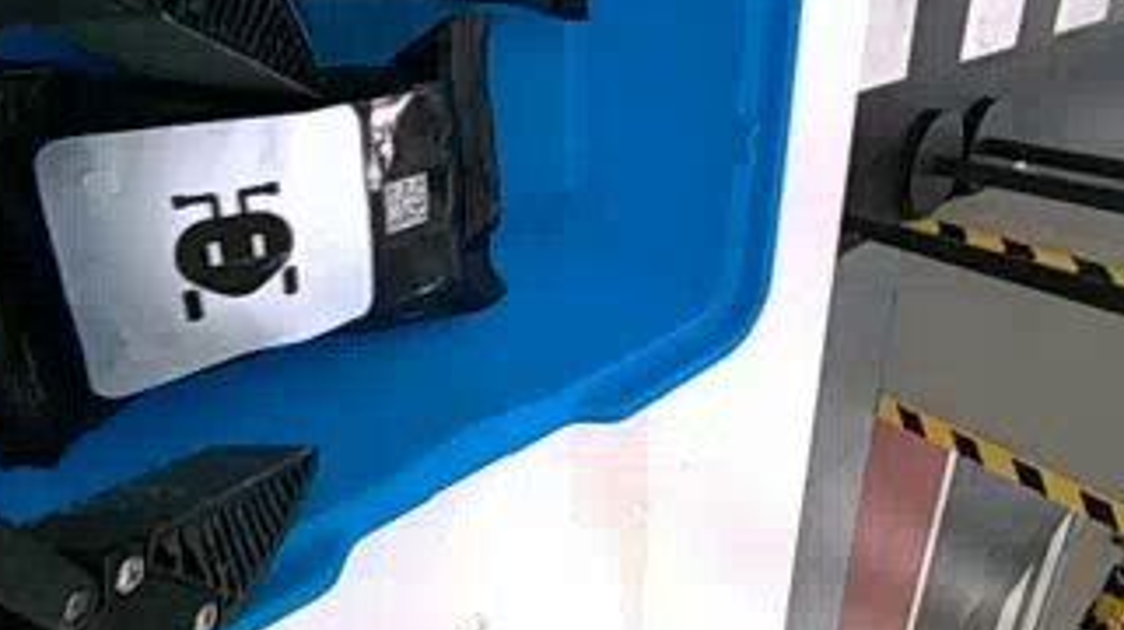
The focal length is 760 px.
Can you estimate how wide the white label at pixel 208,215 actually is? Answer in cm. Round it. Number only.
=> 7
Please report the distance between the lens and the black pouch at pixel 22,110. Answer in cm. Round it. Number only.
=> 15
please estimate depth for the white label at pixel 208,215
Answer in cm. Round it. Number only.
=> 17
How far do you reckon the white label at pixel 208,215 is from the black pouch at pixel 22,110? Answer in cm. Round it. Number only.
=> 4
